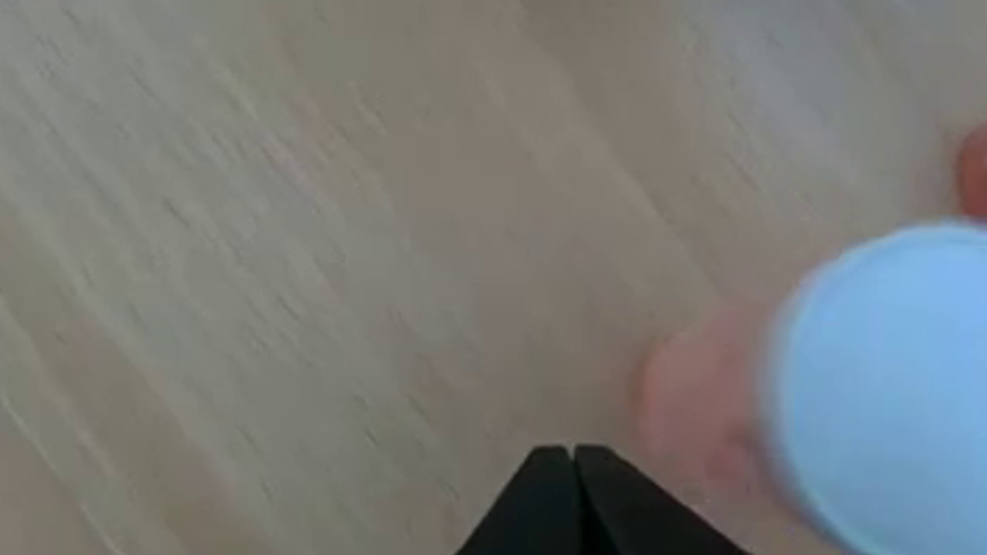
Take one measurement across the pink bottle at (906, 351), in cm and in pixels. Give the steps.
Physical size ≈ 2.4 cm
Opposite edges: (834, 538), (956, 223)
Apparent size = sqrt((956 - 834)^2 + (538 - 223)^2) = 338 px
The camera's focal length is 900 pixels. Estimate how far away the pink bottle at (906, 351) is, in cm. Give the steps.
Depth = focal length * physical size / apparent size = 900 * 2.4 / 338 = 6.4 cm
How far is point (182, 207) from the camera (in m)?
0.124
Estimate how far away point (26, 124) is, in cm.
12.4
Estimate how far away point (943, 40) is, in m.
0.129
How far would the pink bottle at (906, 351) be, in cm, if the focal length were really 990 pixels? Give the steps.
Depth = focal length * physical size / apparent size = 990 * 2.4 / 338 = 7.0 cm
